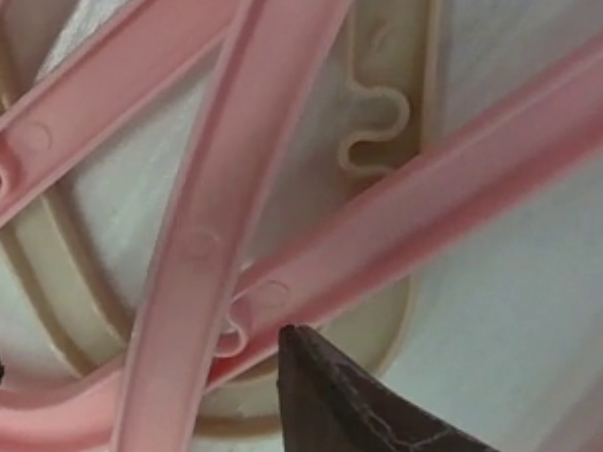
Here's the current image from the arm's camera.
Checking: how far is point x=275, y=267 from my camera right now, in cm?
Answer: Roughly 16.7 centimeters.
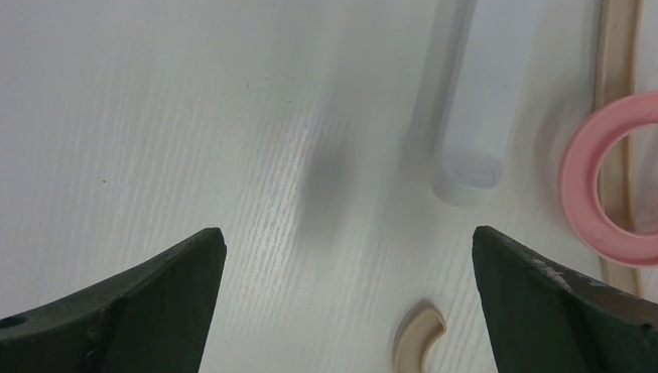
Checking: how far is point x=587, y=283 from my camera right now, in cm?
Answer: Roughly 9.3 centimeters.
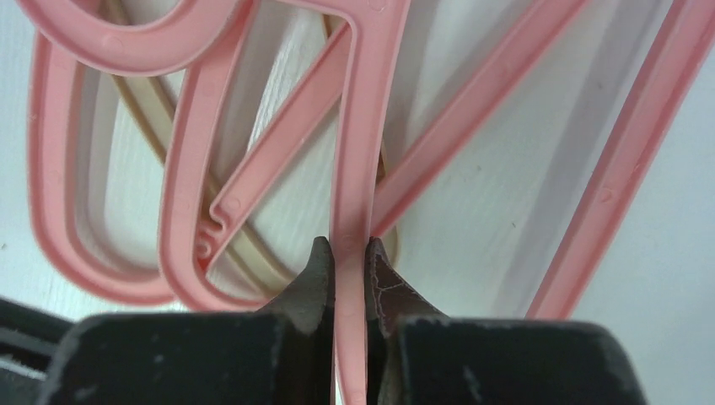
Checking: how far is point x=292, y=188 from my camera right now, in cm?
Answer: Roughly 16.7 centimeters.
